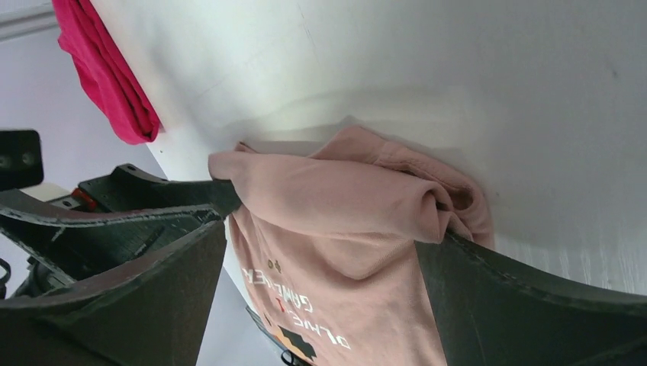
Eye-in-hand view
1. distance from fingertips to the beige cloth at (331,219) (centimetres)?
0.6
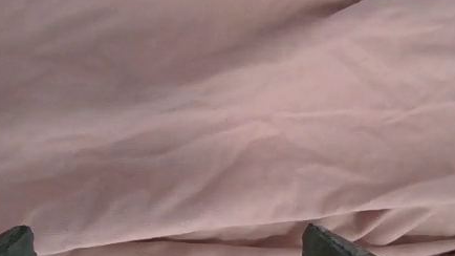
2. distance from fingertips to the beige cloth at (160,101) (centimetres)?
6.3
